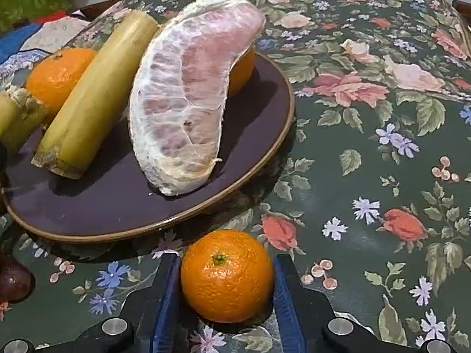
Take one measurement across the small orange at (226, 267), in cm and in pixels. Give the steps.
True size ≈ 3.3 cm
Opposite edges: (226, 229), (226, 323)
Apparent size = 323 - 229 = 94 px
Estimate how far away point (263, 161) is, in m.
0.150
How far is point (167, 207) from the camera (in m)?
0.152
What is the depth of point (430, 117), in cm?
18.4
